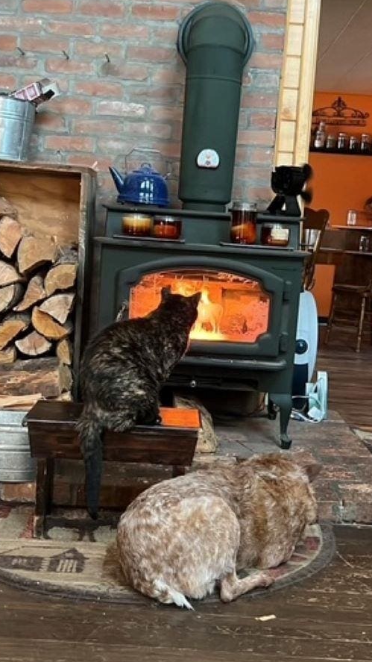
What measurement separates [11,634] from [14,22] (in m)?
2.63

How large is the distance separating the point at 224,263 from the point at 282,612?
135 centimetres

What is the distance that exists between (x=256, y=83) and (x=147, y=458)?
1874mm

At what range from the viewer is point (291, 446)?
315 cm

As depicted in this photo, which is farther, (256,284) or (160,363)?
(256,284)

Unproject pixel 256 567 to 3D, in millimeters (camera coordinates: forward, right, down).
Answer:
(2285, 199, 671)

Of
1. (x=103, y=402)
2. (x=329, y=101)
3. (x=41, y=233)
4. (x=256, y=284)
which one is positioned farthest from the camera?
(x=329, y=101)

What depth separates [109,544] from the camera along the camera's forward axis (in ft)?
7.85

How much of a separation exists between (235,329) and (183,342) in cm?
60

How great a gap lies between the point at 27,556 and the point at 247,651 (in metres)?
0.73

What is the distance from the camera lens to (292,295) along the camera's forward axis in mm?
3040

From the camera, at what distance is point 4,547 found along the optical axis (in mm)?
2327

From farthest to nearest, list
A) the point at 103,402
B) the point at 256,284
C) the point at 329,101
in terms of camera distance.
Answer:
the point at 329,101, the point at 256,284, the point at 103,402

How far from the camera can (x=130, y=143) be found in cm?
354

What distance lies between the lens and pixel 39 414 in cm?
243

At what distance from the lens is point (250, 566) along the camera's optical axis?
228 cm

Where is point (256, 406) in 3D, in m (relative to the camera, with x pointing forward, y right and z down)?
(3.61, 0.32, 0.34)

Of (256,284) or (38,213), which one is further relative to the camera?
(38,213)

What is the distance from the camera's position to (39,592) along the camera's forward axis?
2069 millimetres

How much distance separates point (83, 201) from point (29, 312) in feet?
1.70

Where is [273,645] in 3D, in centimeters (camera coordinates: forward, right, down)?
(190, 21, 74)

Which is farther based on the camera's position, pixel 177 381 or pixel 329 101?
pixel 329 101

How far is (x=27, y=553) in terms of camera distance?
229 centimetres
